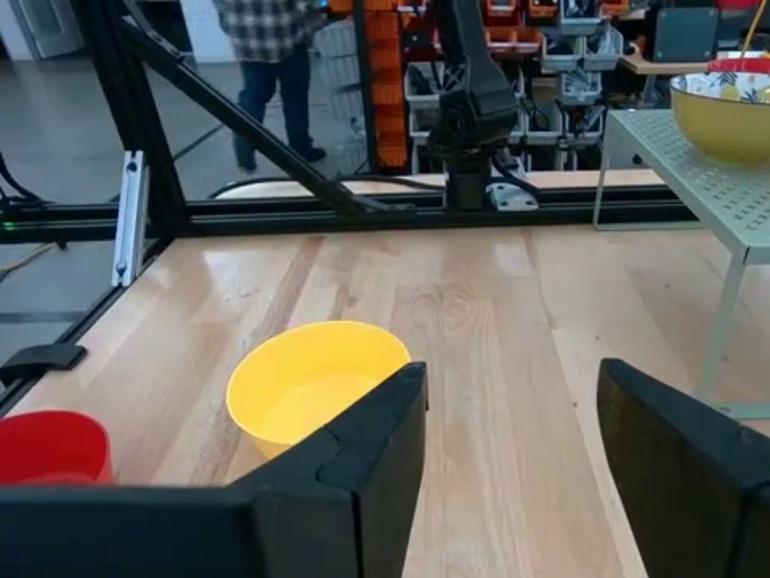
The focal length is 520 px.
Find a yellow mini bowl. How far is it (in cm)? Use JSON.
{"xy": [318, 366], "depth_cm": 39.5}
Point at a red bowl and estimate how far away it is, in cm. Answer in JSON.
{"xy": [44, 447], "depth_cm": 32.1}
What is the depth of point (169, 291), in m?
0.523
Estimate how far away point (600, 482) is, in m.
0.321
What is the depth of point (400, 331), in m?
0.458
